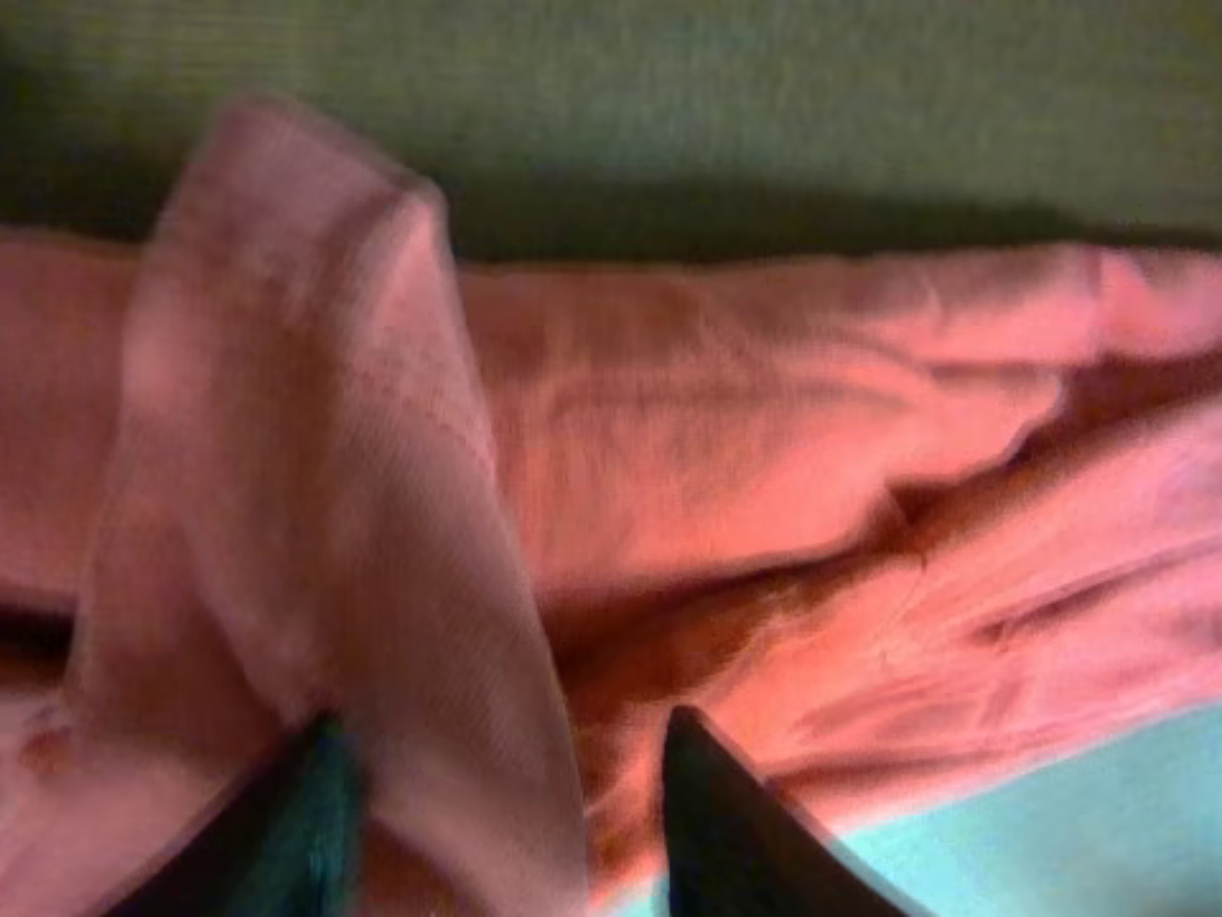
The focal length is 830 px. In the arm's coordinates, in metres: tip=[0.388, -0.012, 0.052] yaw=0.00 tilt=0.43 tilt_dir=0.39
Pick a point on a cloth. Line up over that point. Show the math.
Cloth: at (882, 500)
Going straight down, the gripper lands at: (466, 700)
Gap right in the image ≈ 0.110 m
Gap up in the image ≈ 0.000 m
Image right, in the arm's axes = (cos(yaw), sin(yaw)) = (cos(0.00), sin(0.00)) = (1.000, 0.000)
Image up, in the arm's axes = (-sin(yaw), cos(yaw)) = (0.000, 1.000)
Move = gap right × image right + gap up × image up = 0.110 × (1.000, 0.000) + 0.000 × (0.000, 1.000) = (0.110, 0.000) m
New position = tip + move = (0.388, -0.012) + (0.110, 0.000) = (0.498, -0.012) m
Length of the move = √(0.110² + 0.000²) = 0.110 m
Lined up before moving (within 0.02 m)? 0.110 ≥ 0.02, so no
